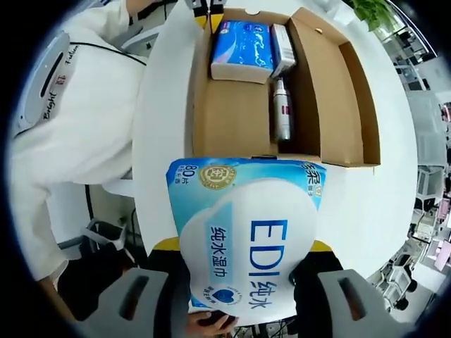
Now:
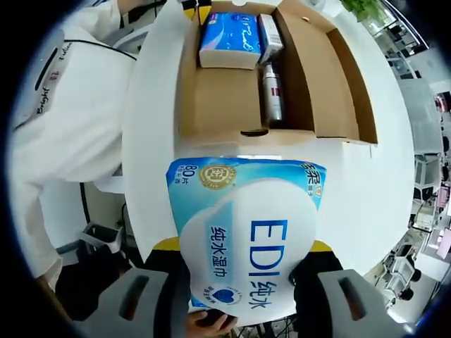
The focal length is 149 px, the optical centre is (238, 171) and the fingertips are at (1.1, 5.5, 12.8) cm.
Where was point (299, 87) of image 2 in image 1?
[308, 107]
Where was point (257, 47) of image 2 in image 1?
[269, 62]
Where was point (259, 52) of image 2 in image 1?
[271, 68]
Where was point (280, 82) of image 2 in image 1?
[290, 100]
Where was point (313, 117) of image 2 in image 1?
[320, 141]
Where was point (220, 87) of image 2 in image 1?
[230, 101]
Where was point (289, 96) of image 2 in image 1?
[299, 115]
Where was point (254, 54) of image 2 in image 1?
[266, 70]
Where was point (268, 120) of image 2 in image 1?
[276, 139]
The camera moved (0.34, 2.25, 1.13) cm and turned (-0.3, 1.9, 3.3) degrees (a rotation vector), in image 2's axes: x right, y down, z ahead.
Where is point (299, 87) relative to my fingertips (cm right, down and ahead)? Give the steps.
Same point in image 1: (308, 107)
Lens distortion: too large to triangulate
Depth ≈ 16.6 cm
Right of the camera ≈ 8.3 cm
Down from the camera ≈ -11.5 cm
From the fingertips = (right, down, depth) − fingertips = (8.3, -11.5, 16.6) − (1.1, 5.5, 12.8) = (7.2, -17.0, 3.8) cm
Is that point where the fingertips would close? no
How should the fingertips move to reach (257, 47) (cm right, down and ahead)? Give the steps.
Same point in image 1: (269, 62)
Lens distortion: too large to triangulate
Depth ≈ 17.5 cm
Right of the camera ≈ 3.1 cm
Down from the camera ≈ -20.1 cm
From the fingertips = (right, down, depth) − fingertips = (3.1, -20.1, 17.5) − (1.1, 5.5, 12.8) = (2.0, -25.6, 4.7) cm
Is that point where the fingertips would close? no
